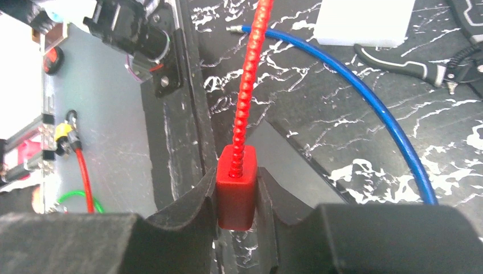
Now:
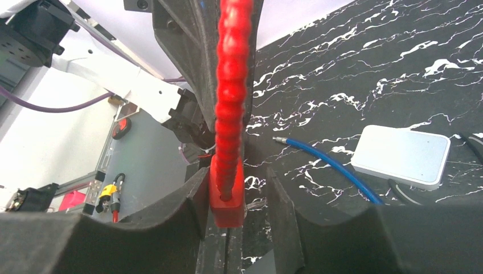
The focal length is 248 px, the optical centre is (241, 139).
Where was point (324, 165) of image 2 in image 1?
[287, 46]
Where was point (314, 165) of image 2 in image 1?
[275, 49]
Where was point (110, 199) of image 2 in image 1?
[67, 139]
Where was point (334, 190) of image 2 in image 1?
[299, 70]
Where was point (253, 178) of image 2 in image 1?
[214, 78]
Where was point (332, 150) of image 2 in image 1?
[293, 27]
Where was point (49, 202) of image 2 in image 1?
[2, 160]
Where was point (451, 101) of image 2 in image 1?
out of view
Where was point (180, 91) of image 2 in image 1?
out of view
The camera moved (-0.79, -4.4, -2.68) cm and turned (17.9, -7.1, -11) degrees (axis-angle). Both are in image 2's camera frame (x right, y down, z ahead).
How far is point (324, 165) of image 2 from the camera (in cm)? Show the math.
Same point in image 1: (287, 46)
Lens distortion: small
With the camera's turn undone = (287, 46) rotated by (-17.9, 7.1, 11) degrees = (325, 138)
Parallax in y = 138 − 165 = -27 px
Pixels from centre = 138 − 139 = -1 px
Depth = (focal length × move down − pixels from centre × move ahead) / parallax = (248 × (-4.4) − (-1) × (-2.68)) / (-27) = (-1091.2 − 2.68) / (-27) = -1093.88 / (-27) = 40.5 cm
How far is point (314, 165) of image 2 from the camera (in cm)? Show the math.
Same point in image 1: (275, 49)
Lens distortion: small
With the camera's turn undone = (275, 49) rotated by (-17.9, 7.1, 11) degrees = (313, 139)
Parallax in y = 139 − 165 = -26 px
Pixels from centre = 139 − 139 = 0 px
Depth = (focal length × move down − pixels from centre × move ahead) / parallax = (248 × (-4.4) − 0 × (-2.68)) / (-26) = (-1091.2 − 0) / (-26) = -1091.2 / (-26) = 42.0 cm
